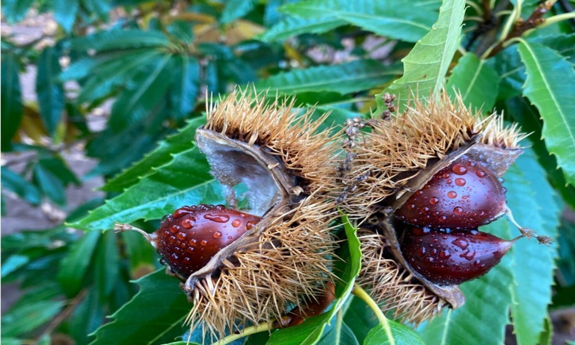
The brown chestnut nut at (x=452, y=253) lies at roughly 15.2 cm from the camera.
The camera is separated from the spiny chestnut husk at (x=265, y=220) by 14.8 cm.
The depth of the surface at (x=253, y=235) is 14.6 cm.
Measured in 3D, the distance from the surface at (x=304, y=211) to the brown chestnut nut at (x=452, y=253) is 4.3 cm.
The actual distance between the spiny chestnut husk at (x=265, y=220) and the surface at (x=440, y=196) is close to 5.0 cm.
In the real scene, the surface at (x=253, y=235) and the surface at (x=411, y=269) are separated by 4.9 cm, point to point.
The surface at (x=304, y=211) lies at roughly 15.0 cm from the camera.
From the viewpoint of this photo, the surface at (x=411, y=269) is 15.9 cm away.
